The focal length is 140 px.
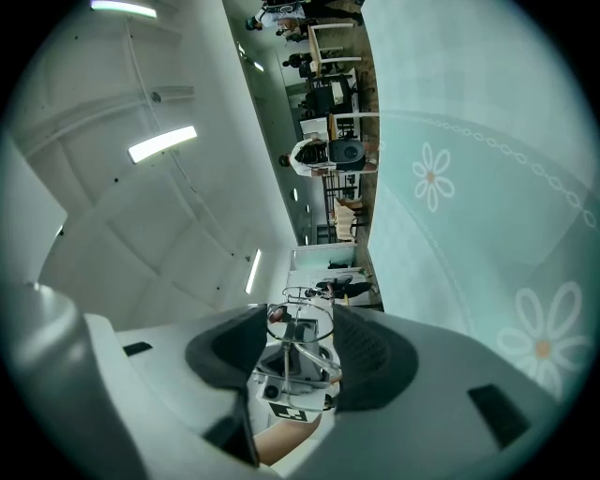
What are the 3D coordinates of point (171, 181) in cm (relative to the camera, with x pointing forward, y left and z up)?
(207.3, 246.8, 110.4)

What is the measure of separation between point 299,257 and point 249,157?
349.7cm

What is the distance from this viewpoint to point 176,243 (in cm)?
226.6

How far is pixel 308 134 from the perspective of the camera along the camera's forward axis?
198.2 centimetres

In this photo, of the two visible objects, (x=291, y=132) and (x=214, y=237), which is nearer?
(x=214, y=237)

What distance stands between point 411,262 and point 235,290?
13.447 feet

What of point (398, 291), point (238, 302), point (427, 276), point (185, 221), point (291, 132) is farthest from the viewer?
point (291, 132)

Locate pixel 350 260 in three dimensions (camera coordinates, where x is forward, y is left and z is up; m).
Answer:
(4.562, -1.737, -0.736)

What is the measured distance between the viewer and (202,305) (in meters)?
2.62

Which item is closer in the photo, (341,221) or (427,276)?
(427,276)

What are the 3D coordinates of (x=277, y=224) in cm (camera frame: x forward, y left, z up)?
(455.3, 70.1, 45.0)

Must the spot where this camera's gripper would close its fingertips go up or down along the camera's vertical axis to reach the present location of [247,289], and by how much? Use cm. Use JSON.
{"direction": "down", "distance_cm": 116.2}

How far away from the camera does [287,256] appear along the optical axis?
16.107 feet

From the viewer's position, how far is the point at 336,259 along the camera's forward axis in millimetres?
4664

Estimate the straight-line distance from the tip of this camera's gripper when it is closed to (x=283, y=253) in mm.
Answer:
4947

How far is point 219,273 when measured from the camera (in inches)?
131.35

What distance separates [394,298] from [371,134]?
2845mm

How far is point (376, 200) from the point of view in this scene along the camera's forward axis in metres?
0.63

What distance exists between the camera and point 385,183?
49.9 cm

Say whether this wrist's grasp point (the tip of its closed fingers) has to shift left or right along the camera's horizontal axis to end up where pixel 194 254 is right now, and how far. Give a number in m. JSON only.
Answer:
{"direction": "left", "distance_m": 2.262}

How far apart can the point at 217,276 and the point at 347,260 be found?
3.94 m

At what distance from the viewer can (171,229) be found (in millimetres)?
2158

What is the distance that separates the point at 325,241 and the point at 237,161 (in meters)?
4.08

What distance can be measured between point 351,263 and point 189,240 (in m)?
4.66

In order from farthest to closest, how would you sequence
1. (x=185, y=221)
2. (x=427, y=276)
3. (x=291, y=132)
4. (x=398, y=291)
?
(x=291, y=132) > (x=185, y=221) > (x=398, y=291) > (x=427, y=276)

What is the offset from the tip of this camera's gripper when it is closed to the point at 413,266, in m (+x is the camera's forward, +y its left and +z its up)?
(0.247, -0.356, -0.033)

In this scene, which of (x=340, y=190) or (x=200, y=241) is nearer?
(x=200, y=241)
